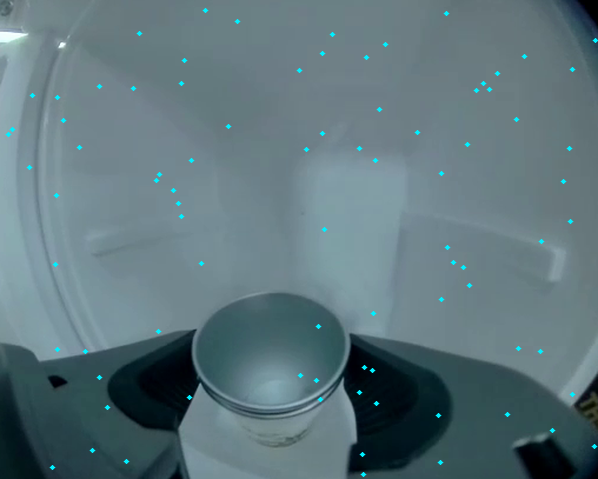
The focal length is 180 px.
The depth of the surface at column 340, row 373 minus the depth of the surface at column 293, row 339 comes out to -0.029 m.
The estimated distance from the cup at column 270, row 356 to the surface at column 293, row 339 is 0.018 m.
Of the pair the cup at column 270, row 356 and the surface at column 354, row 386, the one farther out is the cup at column 270, row 356.
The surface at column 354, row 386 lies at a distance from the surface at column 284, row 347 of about 0.044 m.
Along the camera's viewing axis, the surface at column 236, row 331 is 0.083 m out.
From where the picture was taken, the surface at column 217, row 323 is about 0.078 m away.
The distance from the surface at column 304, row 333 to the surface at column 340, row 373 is 0.031 m.
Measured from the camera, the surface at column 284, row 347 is 0.092 m away.
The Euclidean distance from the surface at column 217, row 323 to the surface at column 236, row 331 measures 0.012 m.
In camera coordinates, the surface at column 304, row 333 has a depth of 0.090 m.
